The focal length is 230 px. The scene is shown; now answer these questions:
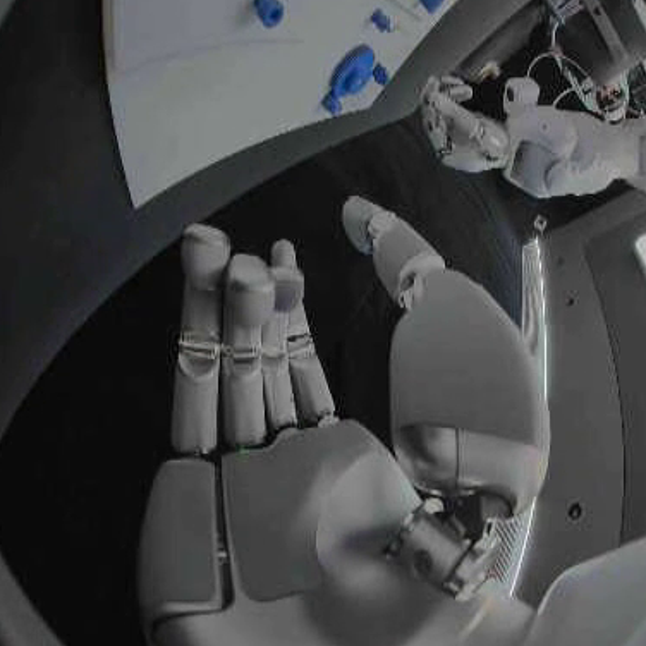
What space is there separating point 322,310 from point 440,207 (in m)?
0.972

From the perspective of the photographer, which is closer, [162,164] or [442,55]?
[162,164]

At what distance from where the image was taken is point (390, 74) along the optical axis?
0.270 metres

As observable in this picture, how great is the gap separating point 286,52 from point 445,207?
135.8 centimetres

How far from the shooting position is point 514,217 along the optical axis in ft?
6.905

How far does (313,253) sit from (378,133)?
0.694 m

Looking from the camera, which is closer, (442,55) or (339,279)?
(442,55)

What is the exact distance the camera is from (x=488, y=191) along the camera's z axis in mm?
1784

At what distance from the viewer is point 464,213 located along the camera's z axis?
1.320m

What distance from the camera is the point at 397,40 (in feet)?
0.620

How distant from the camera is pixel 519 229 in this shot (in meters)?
2.119

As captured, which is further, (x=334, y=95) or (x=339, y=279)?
(x=339, y=279)

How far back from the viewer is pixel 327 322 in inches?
26.12

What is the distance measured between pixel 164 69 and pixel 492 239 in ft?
7.079

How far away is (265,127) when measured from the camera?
197 millimetres

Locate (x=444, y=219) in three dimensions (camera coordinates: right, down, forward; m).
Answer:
(0.690, -0.465, 1.142)

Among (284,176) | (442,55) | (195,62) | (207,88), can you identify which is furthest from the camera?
(284,176)

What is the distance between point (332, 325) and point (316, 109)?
1.600 ft

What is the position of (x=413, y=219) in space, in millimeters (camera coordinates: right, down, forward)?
(422, -386, 979)

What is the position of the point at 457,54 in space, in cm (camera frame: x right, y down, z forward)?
(33.6, -53.7, 35.3)

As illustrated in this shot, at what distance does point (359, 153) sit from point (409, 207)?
317mm

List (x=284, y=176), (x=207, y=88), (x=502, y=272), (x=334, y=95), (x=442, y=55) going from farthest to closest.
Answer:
1. (x=502, y=272)
2. (x=284, y=176)
3. (x=442, y=55)
4. (x=334, y=95)
5. (x=207, y=88)

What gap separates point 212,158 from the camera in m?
0.176
